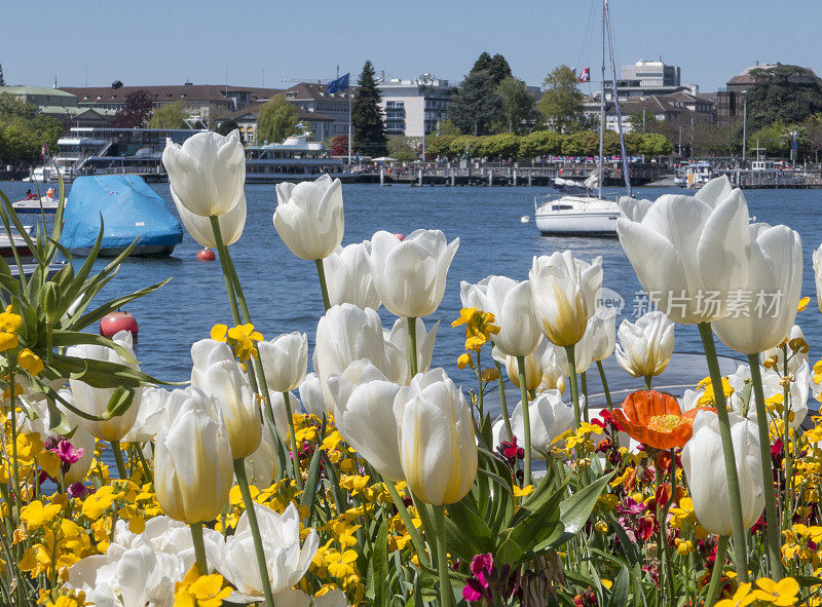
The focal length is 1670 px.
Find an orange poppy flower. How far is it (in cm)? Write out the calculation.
Pixel: (656, 419)
Opposite edges: (614, 409), (693, 431)
Apparent size = sqrt((693 - 614)^2 + (431 - 409)^2) = 82 px
Actual size: about 5.4 cm
Depth = focal length * actual size / apparent size = 1670 * 5.4 / 82 = 110.0 cm
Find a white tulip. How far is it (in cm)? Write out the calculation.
Pixel: (689, 250)
Opposite edges: (689, 196), (689, 323)
Apparent size = 323 - 196 = 127 px
Actual size: about 8.2 cm
Depth = focal length * actual size / apparent size = 1670 * 8.2 / 127 = 107.8 cm
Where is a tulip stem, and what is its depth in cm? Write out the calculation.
Pixel: (726, 452)
Opposite edges: (706, 323), (745, 581)
Apparent size = sqrt((745 - 706)^2 + (581 - 323)^2) = 261 px
Actual size: about 16.9 cm
Depth = focal length * actual size / apparent size = 1670 * 16.9 / 261 = 108.1 cm
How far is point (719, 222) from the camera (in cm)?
107.8
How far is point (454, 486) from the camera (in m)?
1.07
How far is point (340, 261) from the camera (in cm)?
118.1
